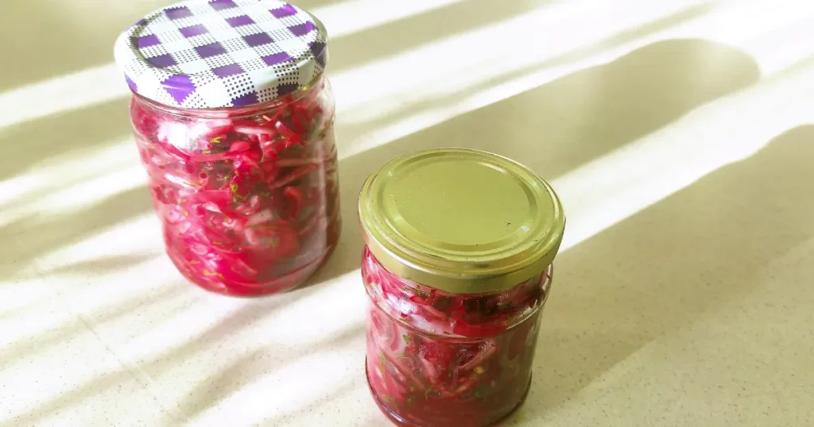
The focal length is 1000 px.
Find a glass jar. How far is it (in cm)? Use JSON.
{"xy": [454, 283], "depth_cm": 32.1}
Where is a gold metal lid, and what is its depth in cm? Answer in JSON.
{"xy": [460, 220], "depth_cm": 33.6}
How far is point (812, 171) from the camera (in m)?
0.496
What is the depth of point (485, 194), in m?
0.346
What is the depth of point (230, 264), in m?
0.402
